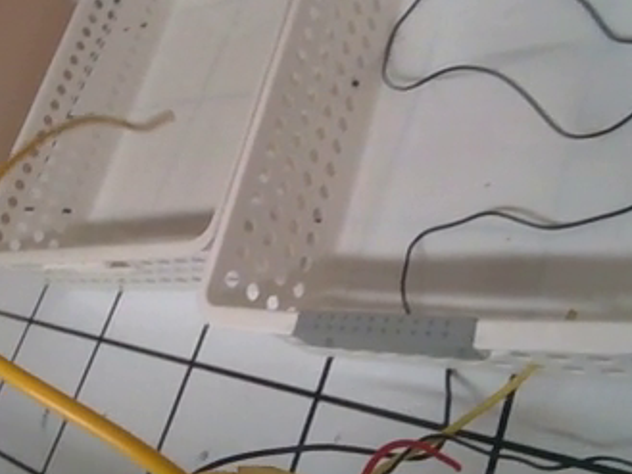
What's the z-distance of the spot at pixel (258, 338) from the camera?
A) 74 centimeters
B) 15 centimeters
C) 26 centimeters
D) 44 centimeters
D
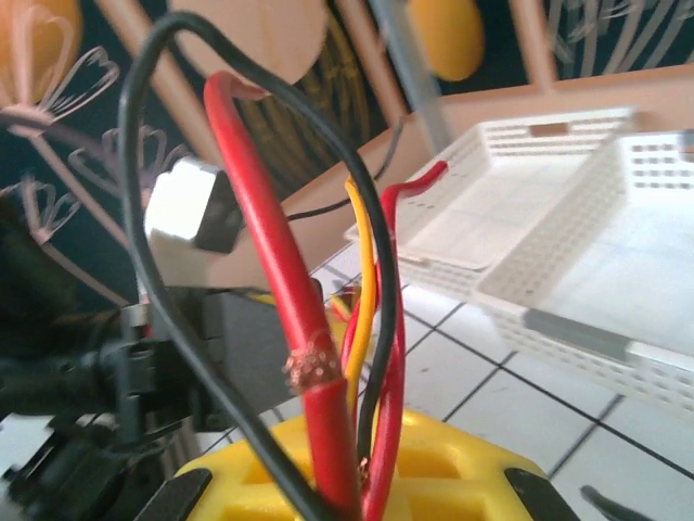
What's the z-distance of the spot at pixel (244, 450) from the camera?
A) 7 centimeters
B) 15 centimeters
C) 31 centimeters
A
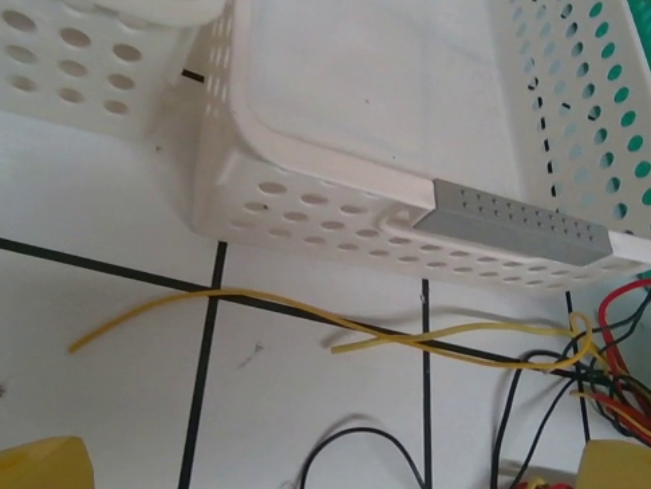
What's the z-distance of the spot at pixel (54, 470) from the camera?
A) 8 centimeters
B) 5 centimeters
A
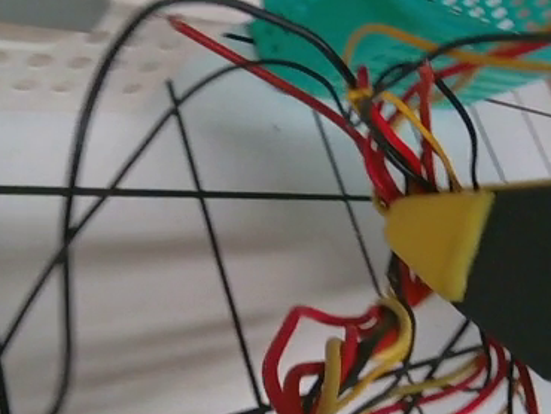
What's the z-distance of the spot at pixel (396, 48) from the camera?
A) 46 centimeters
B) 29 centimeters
B
